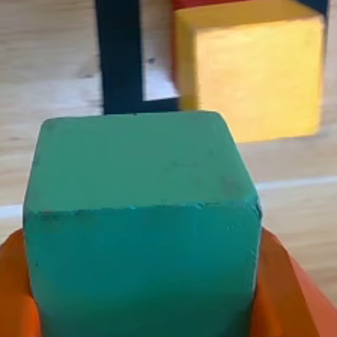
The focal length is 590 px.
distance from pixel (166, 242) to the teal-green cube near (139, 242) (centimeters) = 0.5
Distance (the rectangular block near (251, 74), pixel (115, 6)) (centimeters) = 8.9
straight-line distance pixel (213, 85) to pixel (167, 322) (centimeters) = 9.8
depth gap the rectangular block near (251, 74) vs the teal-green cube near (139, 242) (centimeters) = 8.8
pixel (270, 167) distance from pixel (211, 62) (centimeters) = 11.9
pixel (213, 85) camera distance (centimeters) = 19.4
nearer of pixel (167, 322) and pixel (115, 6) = pixel (167, 322)
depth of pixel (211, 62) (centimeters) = 19.1
